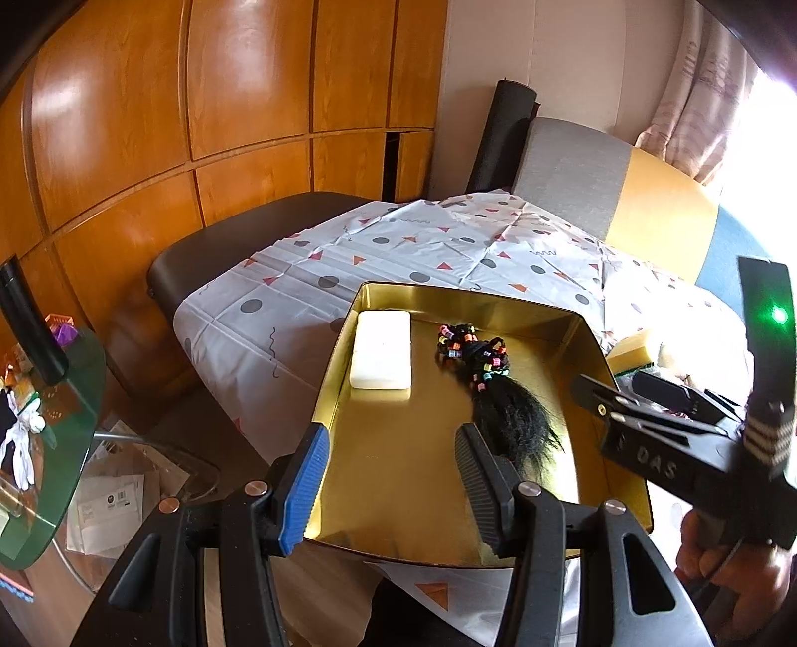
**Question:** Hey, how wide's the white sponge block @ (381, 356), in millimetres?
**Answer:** Roughly 57 millimeters.

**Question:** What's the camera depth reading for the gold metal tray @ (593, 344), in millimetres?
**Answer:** It's 295 millimeters away.

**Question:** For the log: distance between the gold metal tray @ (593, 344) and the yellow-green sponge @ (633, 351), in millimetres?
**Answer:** My estimate is 59 millimeters.

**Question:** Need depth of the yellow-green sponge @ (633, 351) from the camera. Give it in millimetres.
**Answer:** Its depth is about 281 millimeters.

